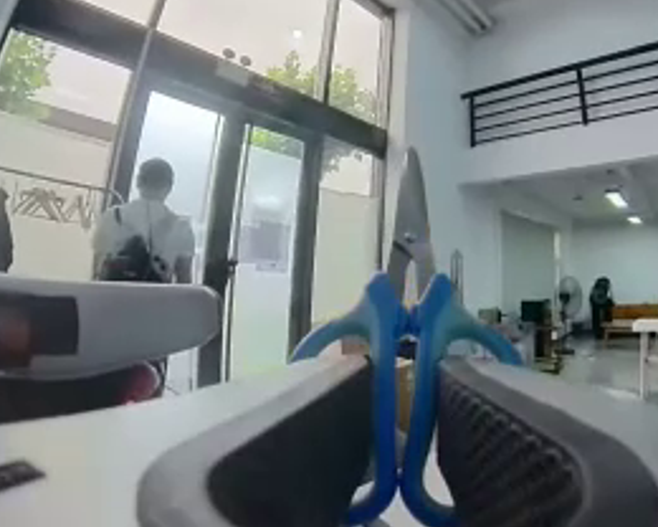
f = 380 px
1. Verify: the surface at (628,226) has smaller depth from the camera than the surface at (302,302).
no
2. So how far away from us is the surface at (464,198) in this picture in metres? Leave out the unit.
4.44
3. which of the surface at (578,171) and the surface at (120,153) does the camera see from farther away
surface at (578,171)
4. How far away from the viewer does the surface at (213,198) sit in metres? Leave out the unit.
2.83
